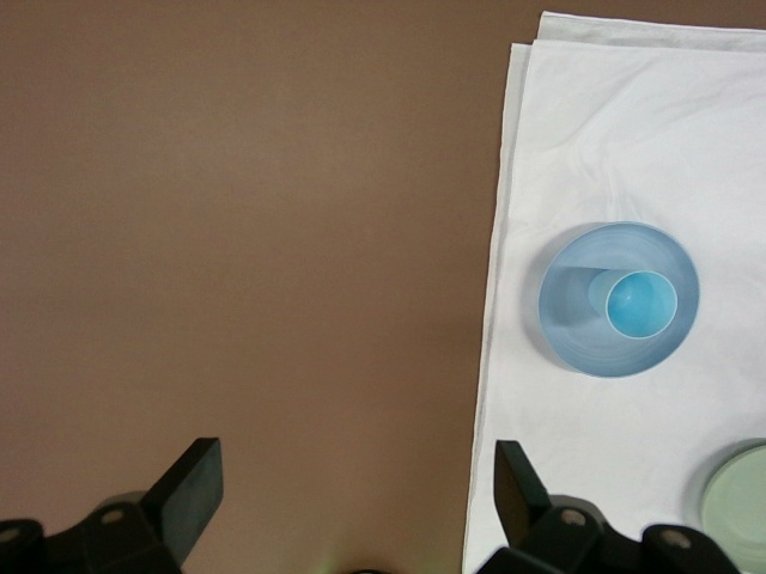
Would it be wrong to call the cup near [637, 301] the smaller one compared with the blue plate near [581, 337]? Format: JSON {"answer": "no"}
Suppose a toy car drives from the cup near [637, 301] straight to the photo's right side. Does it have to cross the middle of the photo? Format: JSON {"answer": "no"}
